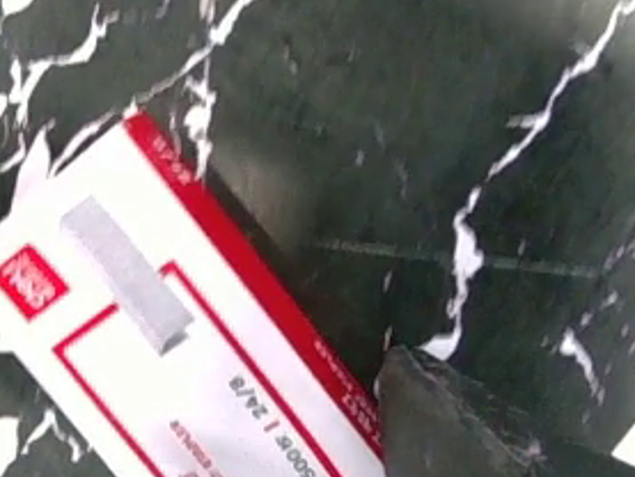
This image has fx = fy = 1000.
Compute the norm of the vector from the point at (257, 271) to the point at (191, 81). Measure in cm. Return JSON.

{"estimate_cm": 3}

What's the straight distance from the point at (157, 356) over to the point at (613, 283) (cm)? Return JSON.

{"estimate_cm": 7}

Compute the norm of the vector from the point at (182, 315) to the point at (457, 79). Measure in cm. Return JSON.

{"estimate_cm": 5}

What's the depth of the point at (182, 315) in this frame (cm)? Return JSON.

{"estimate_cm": 15}

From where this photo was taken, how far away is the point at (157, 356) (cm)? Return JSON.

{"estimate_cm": 15}

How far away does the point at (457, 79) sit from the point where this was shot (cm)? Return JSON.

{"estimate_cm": 14}

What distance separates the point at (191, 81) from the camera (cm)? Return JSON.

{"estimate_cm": 15}

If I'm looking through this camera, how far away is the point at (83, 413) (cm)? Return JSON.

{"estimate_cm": 16}

